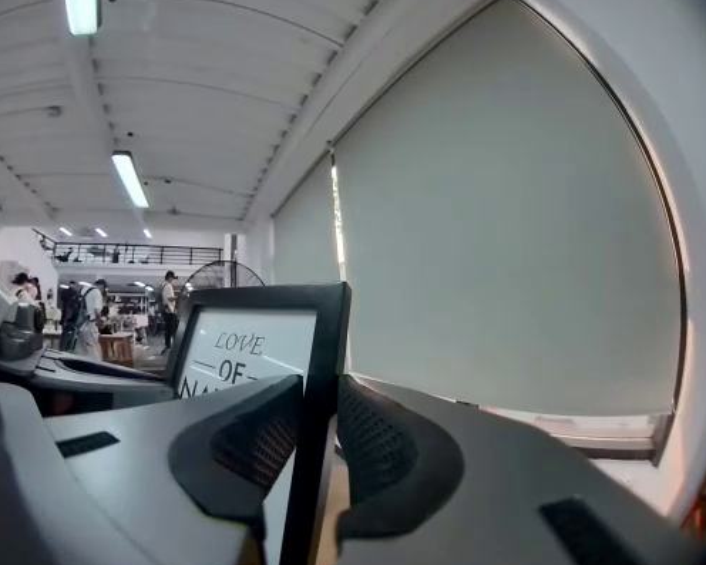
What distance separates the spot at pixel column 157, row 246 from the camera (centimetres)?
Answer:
363.2 cm.
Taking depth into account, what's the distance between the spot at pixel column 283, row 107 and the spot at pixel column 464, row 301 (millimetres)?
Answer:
2566 mm.
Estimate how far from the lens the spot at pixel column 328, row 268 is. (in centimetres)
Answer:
220.6 cm.
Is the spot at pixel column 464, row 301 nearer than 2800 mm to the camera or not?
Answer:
Yes.
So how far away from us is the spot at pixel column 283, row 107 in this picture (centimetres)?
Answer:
189.0 cm.
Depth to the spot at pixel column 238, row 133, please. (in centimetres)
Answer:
208.0 cm.
